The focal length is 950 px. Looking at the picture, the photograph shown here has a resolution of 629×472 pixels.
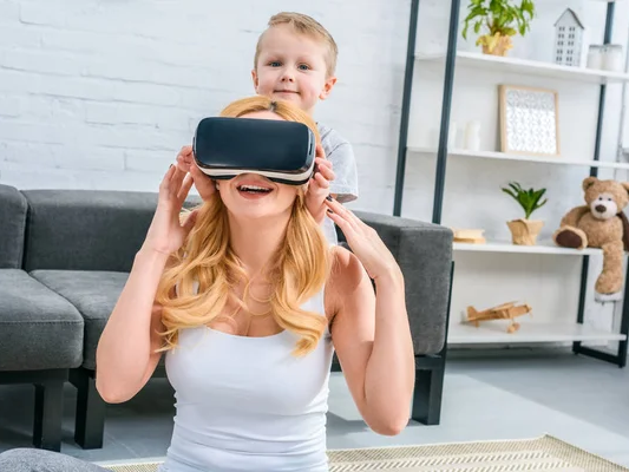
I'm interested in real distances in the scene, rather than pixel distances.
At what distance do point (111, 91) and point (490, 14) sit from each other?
1.68 meters

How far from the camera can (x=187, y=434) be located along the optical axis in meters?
1.25

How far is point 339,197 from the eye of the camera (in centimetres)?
212

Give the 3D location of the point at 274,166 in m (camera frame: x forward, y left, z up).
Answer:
(1.13, 0.05, 0.08)

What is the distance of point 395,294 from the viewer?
1264 millimetres

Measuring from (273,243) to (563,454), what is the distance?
1.64m

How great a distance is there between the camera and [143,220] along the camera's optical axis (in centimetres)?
298

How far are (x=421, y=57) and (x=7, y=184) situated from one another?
1621 mm

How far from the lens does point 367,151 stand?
3.74 meters

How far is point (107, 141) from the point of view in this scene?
10.7ft

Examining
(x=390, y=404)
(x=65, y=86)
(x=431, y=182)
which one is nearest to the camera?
(x=390, y=404)

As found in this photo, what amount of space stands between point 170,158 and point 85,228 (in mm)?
581

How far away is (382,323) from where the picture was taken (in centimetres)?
125

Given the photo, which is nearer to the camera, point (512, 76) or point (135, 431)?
point (135, 431)

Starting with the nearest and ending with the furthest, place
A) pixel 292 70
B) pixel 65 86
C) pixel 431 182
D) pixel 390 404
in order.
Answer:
pixel 390 404, pixel 292 70, pixel 65 86, pixel 431 182

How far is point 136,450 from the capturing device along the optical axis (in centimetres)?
241

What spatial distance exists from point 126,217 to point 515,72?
1.87m

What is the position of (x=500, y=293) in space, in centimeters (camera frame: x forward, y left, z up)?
(411, -81, -25)

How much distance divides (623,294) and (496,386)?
1132 millimetres

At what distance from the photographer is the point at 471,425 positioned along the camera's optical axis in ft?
9.48

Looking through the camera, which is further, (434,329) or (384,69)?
(384,69)

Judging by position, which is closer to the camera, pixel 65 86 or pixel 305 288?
pixel 305 288

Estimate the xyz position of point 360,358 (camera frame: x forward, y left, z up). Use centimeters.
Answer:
(130, -6, -17)
